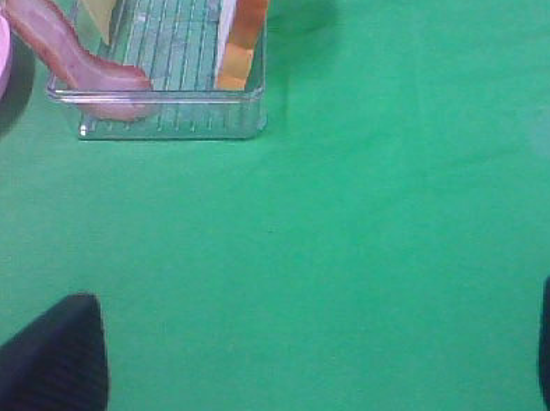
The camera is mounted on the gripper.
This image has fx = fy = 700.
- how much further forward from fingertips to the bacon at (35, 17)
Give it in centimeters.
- 32.6 cm
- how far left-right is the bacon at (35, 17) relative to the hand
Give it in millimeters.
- left: 161 mm
